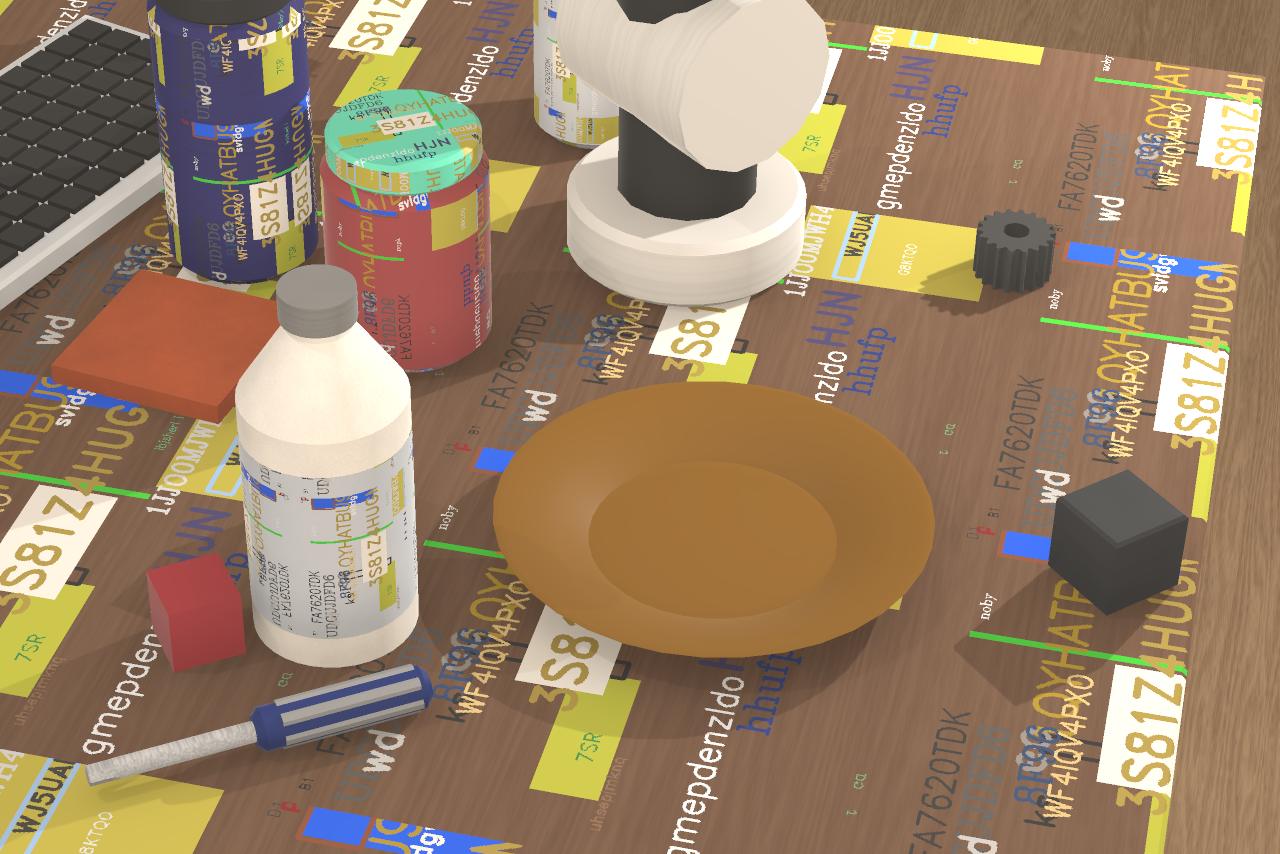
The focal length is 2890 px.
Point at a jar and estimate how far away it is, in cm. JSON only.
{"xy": [411, 222], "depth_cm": 124.9}
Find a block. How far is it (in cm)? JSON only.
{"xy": [1117, 541], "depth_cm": 115.6}
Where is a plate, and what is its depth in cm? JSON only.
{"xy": [713, 519], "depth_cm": 121.7}
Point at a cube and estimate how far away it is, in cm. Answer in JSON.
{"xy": [196, 612], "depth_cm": 112.8}
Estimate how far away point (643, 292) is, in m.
1.344
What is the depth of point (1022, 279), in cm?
135.8
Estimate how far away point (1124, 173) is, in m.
1.450
